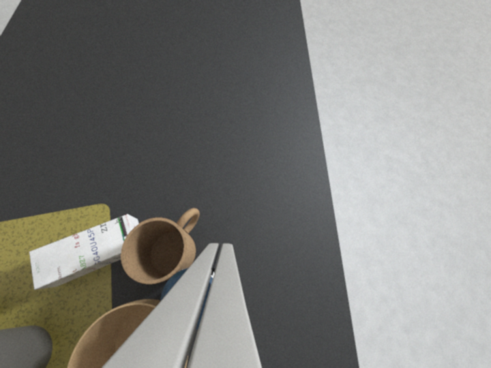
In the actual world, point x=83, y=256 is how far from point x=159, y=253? approx. 3.8 inches
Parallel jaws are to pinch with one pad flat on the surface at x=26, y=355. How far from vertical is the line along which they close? approx. 82 degrees
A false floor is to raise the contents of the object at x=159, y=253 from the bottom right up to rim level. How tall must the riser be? approx. 3.5 inches
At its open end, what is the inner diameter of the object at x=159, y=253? approx. 2.6 inches
